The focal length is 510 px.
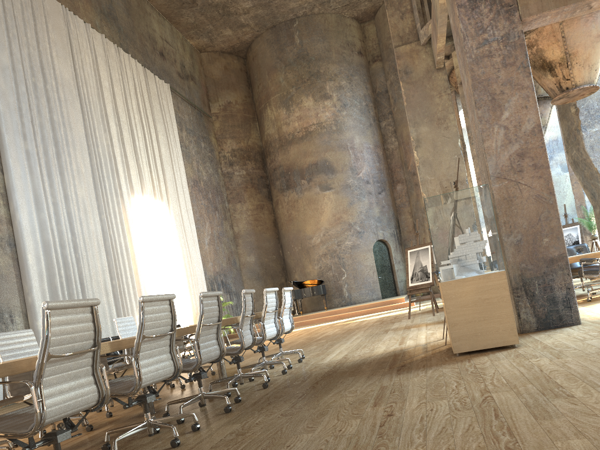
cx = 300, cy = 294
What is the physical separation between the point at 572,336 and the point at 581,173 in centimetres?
888

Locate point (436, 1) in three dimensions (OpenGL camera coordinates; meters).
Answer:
(2.57, 5.52, -9.69)

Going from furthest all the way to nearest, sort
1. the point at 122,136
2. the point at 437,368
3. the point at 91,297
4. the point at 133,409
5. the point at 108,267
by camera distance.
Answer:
the point at 122,136
the point at 108,267
the point at 91,297
the point at 133,409
the point at 437,368

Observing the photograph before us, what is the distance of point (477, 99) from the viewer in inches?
222

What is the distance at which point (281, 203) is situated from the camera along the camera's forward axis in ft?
68.6

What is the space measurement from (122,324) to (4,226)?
15.0 feet

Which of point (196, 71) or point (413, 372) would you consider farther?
point (196, 71)

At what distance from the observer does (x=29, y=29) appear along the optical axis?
422 inches

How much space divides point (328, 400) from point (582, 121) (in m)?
10.4

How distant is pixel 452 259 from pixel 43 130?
23102 mm

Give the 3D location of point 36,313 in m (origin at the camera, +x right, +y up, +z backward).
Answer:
(-4.84, -0.34, -9.44)

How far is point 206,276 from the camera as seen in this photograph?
17470mm

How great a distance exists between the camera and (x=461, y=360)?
184 inches

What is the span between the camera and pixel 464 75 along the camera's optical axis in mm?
6004

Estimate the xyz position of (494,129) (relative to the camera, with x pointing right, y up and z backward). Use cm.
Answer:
(212, 180, -562)

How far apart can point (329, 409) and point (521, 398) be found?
4.19 feet

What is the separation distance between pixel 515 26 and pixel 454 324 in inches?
132

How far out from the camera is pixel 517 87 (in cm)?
555

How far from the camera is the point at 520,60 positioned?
5.54 metres

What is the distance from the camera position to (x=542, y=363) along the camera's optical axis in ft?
12.6

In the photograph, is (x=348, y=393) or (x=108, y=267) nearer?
(x=348, y=393)

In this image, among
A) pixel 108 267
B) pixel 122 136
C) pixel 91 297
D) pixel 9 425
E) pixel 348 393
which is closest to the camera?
pixel 9 425

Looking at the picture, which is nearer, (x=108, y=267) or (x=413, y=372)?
(x=413, y=372)
